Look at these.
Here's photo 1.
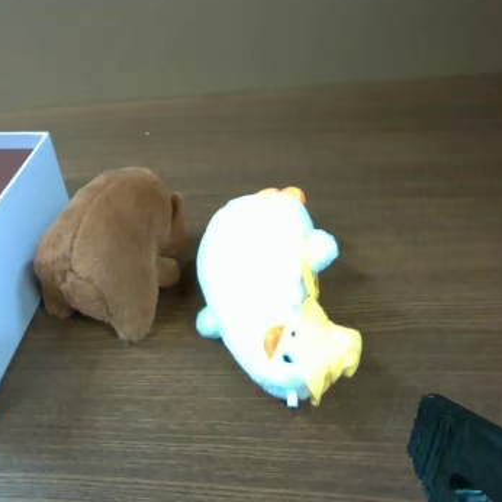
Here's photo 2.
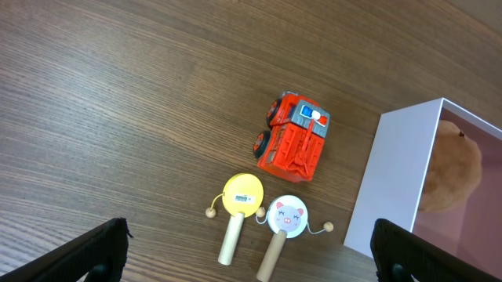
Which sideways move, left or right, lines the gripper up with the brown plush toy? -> right
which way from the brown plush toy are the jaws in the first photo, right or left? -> right
